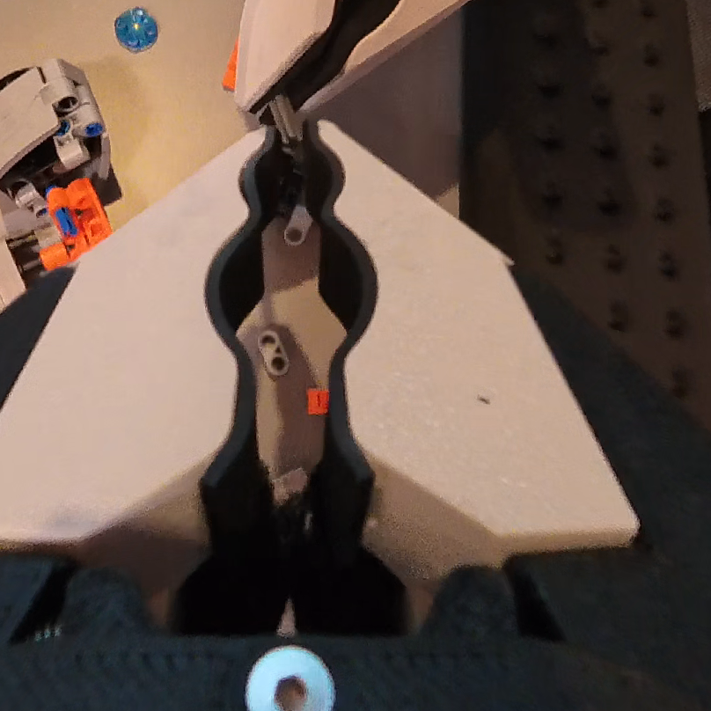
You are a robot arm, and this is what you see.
Q1. From pixel [92, 475], how far is pixel [97, 81] in mm?
A1. Roughly 216 millimetres.

Q2. What's the straight distance from pixel [367, 216] over to pixel [123, 680] in mm?
A2. Roughly 67 millimetres.

Q3. Give the depth of pixel [646, 108] relative to the camera. (Unit: mm)
A3. Roughly 274 millimetres.

Q4. Which is farther out, pixel [97, 81] or pixel [92, 475]?
A4. Pixel [97, 81].

Q5. Depth reading at pixel [123, 680] in mm?
A5. Roughly 55 millimetres.

Q6. Where along the depth axis is pixel [80, 561], counting from the camera in mm?
A6. Roughly 66 millimetres.

Q7. What's the straight distance from pixel [646, 108] over to pixel [190, 278] in mm?
A7. Roughly 244 millimetres.

